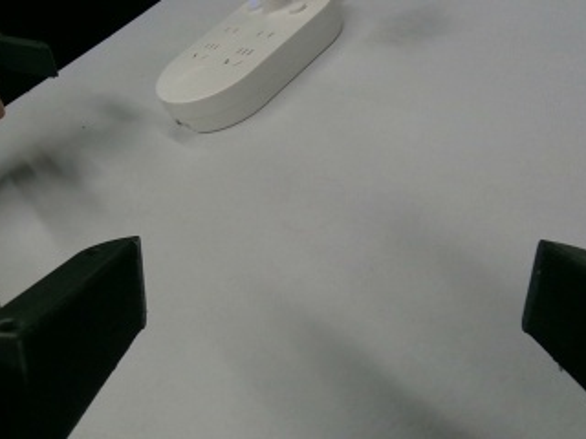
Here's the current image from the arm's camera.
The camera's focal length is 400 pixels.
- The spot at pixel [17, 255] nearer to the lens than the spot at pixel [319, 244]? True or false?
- False.
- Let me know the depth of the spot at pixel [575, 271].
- 7.7 cm.
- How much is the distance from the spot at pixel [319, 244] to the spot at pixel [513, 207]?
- 9.3 cm.
